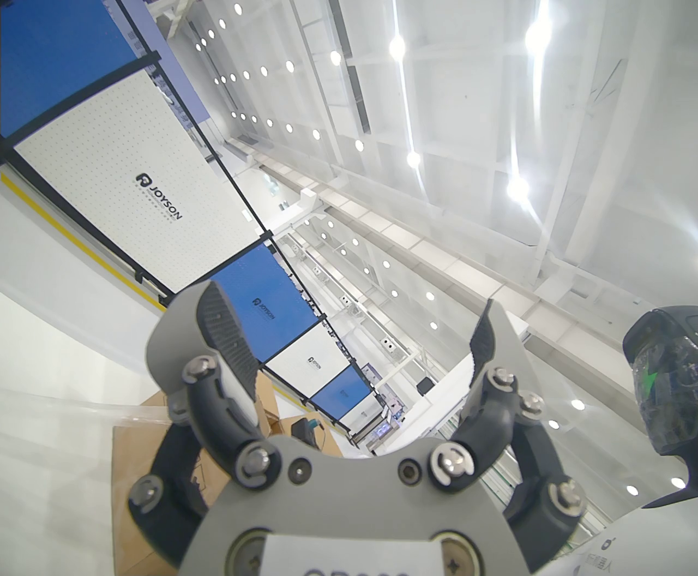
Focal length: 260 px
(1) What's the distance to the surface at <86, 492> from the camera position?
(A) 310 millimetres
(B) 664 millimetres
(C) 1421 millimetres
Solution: A
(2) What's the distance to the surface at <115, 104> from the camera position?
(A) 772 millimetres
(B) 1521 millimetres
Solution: B
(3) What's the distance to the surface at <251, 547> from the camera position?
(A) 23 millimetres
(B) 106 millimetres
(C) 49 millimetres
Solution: C
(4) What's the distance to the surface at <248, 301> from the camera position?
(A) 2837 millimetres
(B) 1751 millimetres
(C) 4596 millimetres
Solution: A
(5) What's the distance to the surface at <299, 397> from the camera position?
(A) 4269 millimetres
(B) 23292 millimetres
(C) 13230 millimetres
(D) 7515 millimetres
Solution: A
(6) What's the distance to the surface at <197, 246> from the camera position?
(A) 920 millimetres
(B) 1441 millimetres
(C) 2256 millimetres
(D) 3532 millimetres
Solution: C
